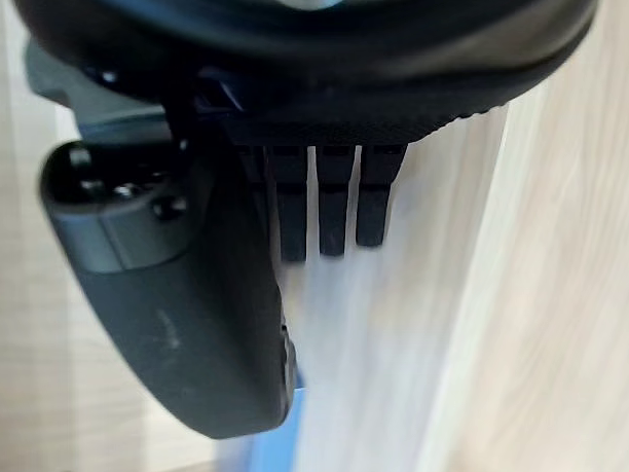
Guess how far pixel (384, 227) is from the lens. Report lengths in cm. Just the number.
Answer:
15.8
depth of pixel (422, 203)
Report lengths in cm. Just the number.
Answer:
14.7
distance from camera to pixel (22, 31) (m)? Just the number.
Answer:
0.208
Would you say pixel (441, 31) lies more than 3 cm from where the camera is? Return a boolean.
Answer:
true
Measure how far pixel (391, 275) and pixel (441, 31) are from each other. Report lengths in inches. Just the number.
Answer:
5.3
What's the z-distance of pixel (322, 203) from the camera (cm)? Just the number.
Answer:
14.3
